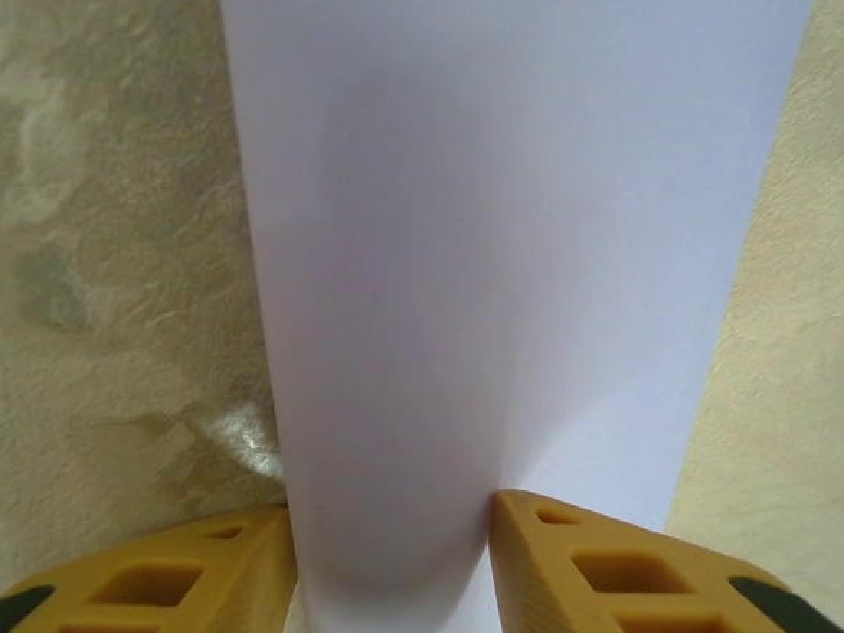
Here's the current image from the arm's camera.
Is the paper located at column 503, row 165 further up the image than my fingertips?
Yes.
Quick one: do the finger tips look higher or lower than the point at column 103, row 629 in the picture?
Higher.
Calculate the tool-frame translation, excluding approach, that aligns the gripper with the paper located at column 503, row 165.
Right by 0.6 inches / up by 2.2 inches.
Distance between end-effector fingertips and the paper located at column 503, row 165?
Roughly 2.3 inches.
